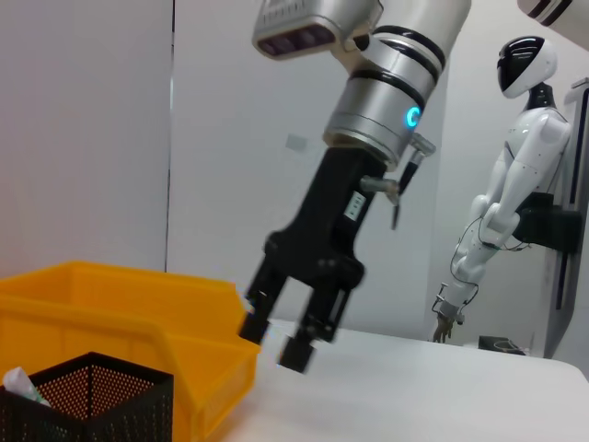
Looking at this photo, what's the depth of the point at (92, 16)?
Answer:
0.66 m.
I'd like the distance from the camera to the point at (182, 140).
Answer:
0.86 m.
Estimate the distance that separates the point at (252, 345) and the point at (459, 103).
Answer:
2.22 m.
